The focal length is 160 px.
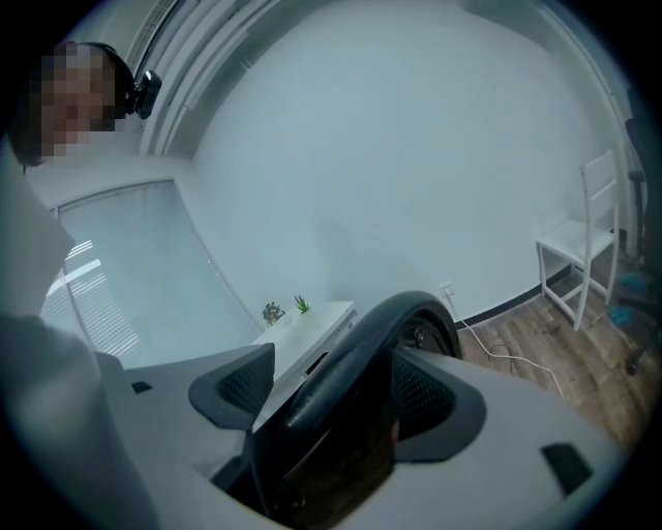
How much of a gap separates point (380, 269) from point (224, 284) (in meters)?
1.235

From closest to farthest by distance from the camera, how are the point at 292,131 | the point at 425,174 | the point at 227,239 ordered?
the point at 425,174, the point at 292,131, the point at 227,239

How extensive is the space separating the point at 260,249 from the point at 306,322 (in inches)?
33.92

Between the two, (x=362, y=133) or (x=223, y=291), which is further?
(x=223, y=291)

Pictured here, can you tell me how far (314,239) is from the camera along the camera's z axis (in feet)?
3.499

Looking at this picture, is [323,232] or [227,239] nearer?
[323,232]

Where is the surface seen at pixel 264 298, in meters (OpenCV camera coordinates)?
(-0.628, 0.271, 1.404)

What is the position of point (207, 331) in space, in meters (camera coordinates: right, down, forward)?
(-0.893, 0.447, 0.917)

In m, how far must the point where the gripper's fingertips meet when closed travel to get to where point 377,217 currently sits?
0.891

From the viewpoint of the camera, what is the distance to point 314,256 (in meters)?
1.118

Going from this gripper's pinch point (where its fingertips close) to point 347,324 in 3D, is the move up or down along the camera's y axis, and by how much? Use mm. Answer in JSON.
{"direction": "down", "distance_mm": 172}

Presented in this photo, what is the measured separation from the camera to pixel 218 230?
1.276 meters

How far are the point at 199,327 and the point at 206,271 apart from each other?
44.8cm

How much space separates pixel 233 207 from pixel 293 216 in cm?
65.7

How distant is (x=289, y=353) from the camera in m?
0.538

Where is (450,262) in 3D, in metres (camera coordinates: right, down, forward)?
(0.724, -0.047, 0.807)

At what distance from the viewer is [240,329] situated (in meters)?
1.127

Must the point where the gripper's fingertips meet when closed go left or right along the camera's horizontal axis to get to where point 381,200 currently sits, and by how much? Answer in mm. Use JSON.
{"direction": "right", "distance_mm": 296}

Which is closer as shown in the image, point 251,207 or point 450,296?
point 450,296

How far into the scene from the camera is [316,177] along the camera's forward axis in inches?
35.15

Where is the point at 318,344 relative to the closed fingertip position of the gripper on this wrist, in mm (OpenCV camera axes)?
(-36, 207, 411)

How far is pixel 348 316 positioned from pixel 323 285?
1.926ft

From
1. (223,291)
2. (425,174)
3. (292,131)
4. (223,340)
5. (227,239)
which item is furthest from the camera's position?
(227,239)

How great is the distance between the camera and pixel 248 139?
0.917m

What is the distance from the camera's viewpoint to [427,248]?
0.831 m

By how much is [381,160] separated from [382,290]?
31.69 inches

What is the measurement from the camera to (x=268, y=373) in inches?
3.13
